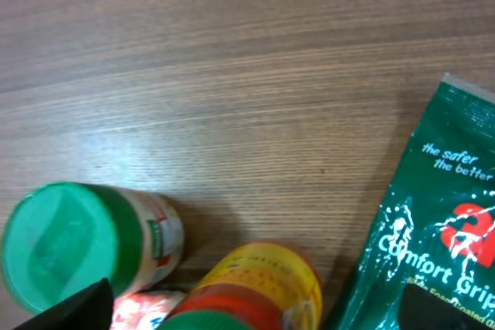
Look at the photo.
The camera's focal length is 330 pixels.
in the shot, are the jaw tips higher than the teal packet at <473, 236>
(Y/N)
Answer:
N
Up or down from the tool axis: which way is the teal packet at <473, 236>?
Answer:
down
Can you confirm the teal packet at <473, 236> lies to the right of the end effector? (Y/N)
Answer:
Y
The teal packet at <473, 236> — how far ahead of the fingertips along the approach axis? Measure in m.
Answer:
~0.086 m
